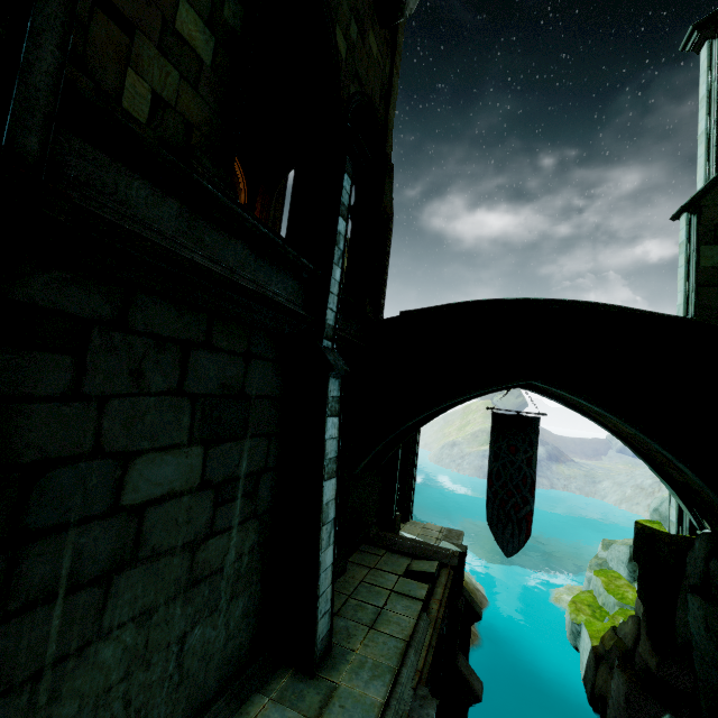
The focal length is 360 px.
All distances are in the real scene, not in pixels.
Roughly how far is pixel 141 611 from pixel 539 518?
51.8 meters

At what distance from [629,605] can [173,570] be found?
1941 cm

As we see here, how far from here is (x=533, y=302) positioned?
12531mm

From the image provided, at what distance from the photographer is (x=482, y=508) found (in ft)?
160

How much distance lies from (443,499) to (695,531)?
144 feet

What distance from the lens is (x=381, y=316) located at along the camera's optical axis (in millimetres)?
10438

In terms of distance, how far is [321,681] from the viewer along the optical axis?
19.3 feet

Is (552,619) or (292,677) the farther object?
(552,619)

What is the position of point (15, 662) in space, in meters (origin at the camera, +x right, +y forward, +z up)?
(-2.78, 2.90, -2.45)

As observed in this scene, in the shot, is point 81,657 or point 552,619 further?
point 552,619

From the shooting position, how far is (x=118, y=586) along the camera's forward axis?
368cm

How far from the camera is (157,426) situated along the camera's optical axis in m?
3.97

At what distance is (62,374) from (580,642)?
2037cm

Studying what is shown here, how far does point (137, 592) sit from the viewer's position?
12.8 feet

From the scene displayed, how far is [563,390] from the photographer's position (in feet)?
29.2

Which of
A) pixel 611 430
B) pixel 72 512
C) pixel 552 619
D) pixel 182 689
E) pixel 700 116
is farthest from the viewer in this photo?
pixel 552 619

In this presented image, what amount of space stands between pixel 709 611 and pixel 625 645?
8.98 meters

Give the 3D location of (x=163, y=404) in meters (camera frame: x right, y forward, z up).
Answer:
(-2.19, 4.02, -0.51)

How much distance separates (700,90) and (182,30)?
54.9 feet

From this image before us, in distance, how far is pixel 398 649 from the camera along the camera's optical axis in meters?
6.82

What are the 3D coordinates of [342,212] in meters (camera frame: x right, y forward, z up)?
(-0.33, 7.21, 2.94)

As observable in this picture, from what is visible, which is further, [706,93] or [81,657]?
[706,93]

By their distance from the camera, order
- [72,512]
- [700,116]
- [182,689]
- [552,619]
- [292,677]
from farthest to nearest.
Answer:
1. [552,619]
2. [700,116]
3. [292,677]
4. [182,689]
5. [72,512]
